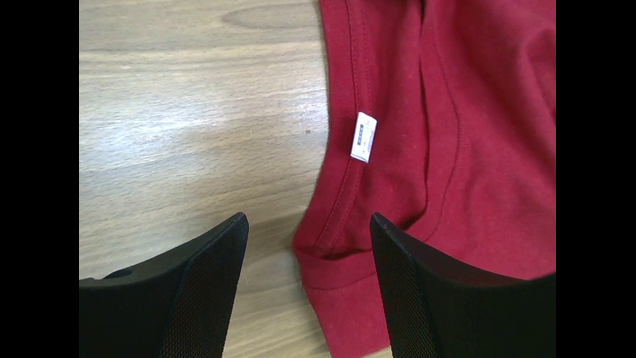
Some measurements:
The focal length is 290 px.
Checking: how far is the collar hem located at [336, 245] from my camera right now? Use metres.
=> about 0.183 meters
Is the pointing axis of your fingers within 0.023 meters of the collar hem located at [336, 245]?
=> nope
